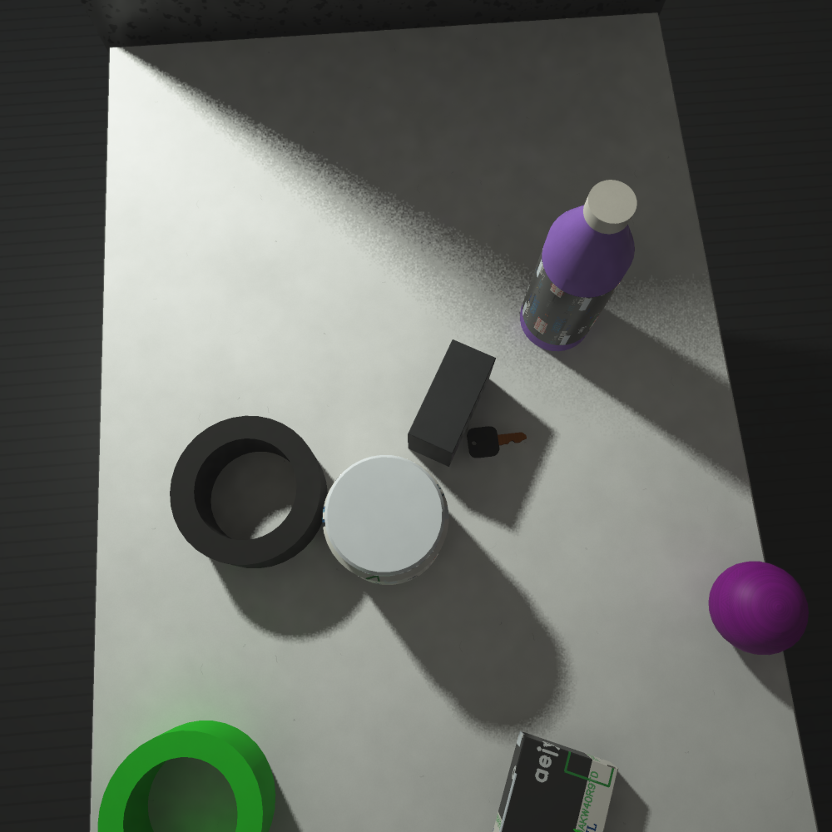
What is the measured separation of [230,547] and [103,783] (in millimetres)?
197

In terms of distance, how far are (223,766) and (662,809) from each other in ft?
1.039

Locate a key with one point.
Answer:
(489, 441)

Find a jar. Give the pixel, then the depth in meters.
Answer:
(385, 519), 0.499 meters

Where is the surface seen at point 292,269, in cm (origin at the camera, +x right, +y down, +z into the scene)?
(-10.8, -12.7, 64.7)

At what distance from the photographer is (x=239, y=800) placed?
1.633 ft

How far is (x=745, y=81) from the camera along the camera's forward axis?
1609 mm

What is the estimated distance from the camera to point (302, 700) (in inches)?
22.01

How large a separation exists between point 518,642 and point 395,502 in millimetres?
163

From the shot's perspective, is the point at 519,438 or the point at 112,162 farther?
the point at 112,162

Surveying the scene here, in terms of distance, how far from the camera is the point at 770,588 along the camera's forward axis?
51.9 centimetres

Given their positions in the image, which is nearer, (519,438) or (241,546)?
(241,546)

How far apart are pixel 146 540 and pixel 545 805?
1.170ft

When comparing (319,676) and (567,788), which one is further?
(319,676)

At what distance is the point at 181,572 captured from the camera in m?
0.582

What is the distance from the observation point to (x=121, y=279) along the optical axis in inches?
25.37

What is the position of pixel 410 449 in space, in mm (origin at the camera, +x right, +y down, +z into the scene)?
(-4, 28, 608)

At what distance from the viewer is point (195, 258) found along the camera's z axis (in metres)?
0.650

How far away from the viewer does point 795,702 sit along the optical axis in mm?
1292
